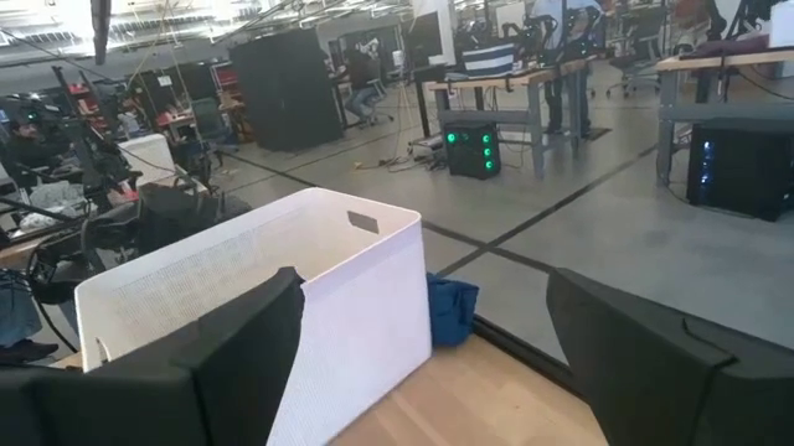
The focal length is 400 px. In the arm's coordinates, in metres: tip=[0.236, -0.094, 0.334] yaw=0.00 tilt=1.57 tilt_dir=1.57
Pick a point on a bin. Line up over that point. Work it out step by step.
Bin: at (419, 291)
Going straight down, the gripper lands: below the image
Offset right in the image ≈ -0.029 m
Offset up in the image ≈ 0.372 m
Image right, in the arm's axes = (cos(yaw), sin(yaw)) = (cos(0.00), sin(0.00)) = (1.000, 0.000)
Image up, in the arm's axes = (-sin(yaw), cos(yaw)) = (0.000, 1.000)
Move = offset right × image right + offset up × image up = -0.029 × (1.000, 0.000) + 0.372 × (0.000, 1.000) = (-0.029, 0.372) m
Target = tip + move = (0.236, -0.094) + (-0.029, 0.372) = (0.207, 0.278) m
Distance to move = √((-0.029)² + 0.372²) = 0.373 m
Lined up before the move (within 0.02 m)? 0.373 ≥ 0.02, so no
